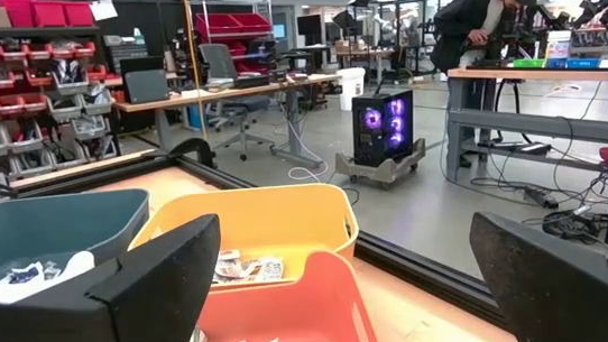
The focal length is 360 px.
### Relative to my gripper, is the yellow bin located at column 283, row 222 on the left or the right? Answer in a sentence.
To bring the tool in line with the yellow bin, nudge it left.

### Is the yellow bin beyond where the jaws end up after a 200 millimeters advance along their pointing direction? Yes or no?
yes

